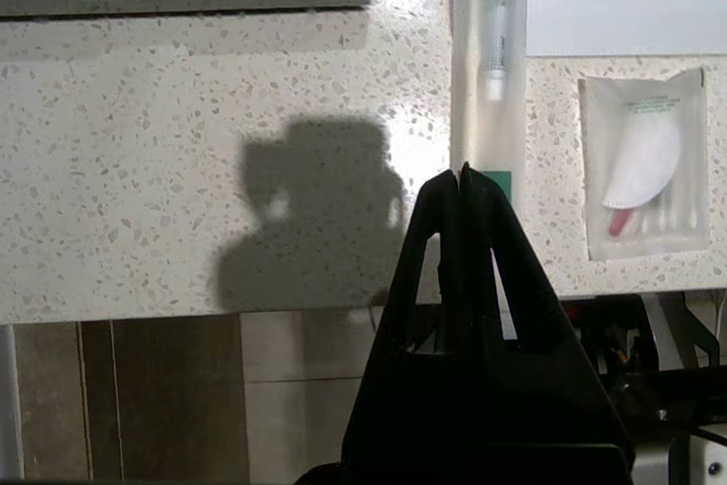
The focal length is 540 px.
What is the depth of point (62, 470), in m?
0.53
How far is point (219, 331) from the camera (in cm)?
99.8
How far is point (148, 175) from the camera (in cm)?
26.8
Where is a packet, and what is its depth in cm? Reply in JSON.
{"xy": [642, 113], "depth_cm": 27.6}
